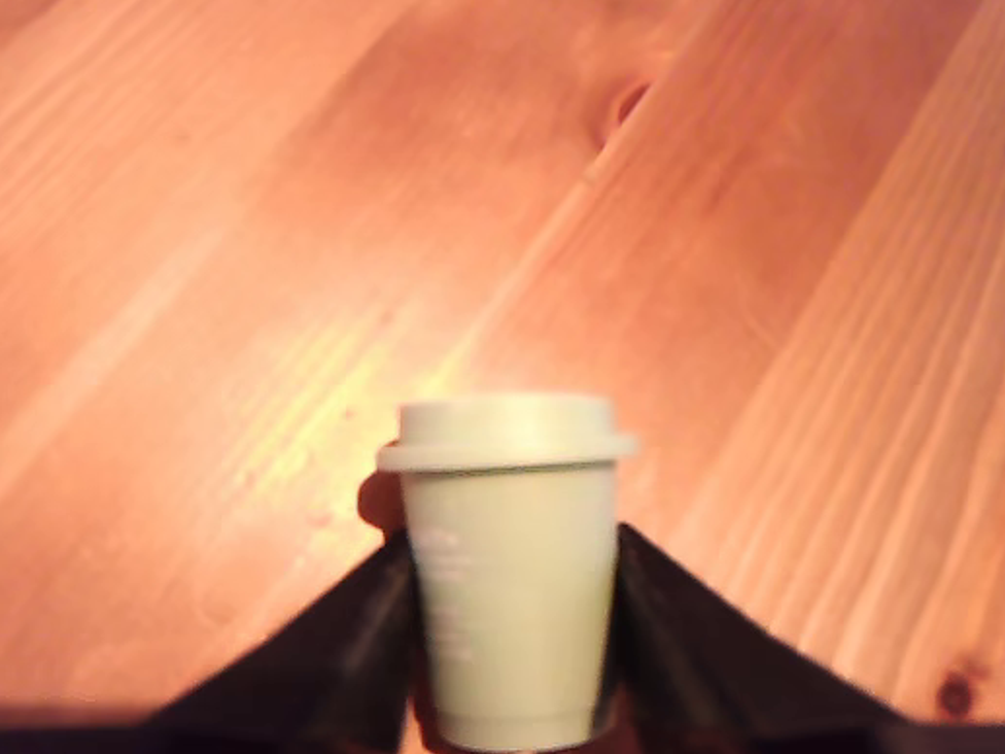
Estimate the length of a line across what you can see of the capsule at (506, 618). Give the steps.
Physical span ≈ 4.4 cm
Edge pixels: (506, 393), (506, 753)
Span in pixels = 753 − 393 = 360 px
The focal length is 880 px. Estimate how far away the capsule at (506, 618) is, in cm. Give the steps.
Distance = focal length × physical span / span in pixels = 880 × 4.4 / 360 = 10.8 cm
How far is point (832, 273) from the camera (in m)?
0.17
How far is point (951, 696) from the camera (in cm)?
14.4
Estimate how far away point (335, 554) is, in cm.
13.6
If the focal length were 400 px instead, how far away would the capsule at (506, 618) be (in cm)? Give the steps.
Distance = focal length × physical span / span in pixels = 400 × 4.4 / 360 = 4.9 cm
